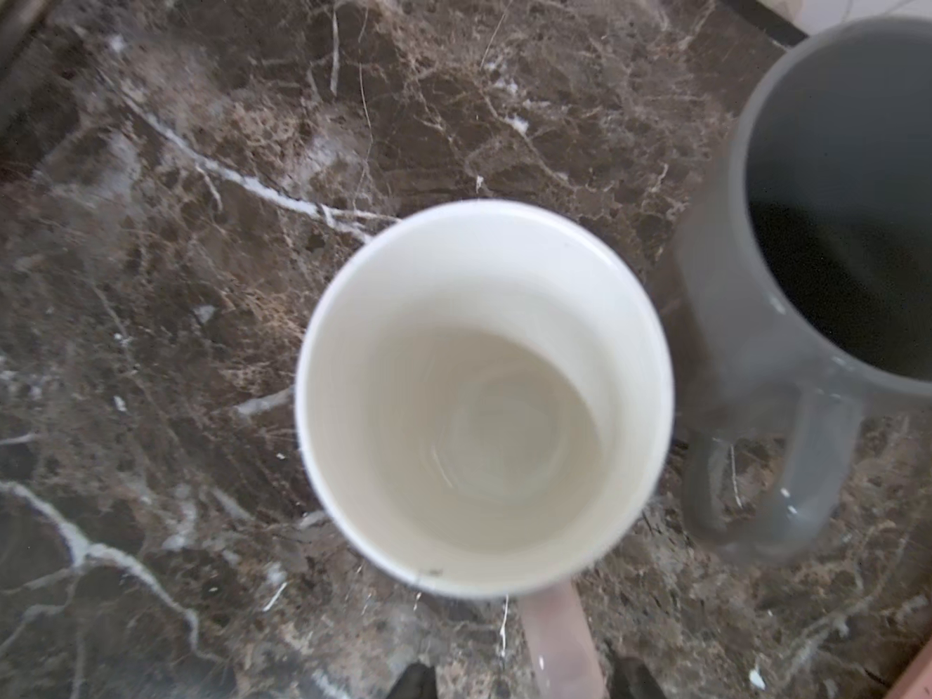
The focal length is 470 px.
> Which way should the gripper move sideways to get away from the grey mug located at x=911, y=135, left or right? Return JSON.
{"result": "left"}
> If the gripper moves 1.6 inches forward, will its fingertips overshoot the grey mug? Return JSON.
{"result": false}
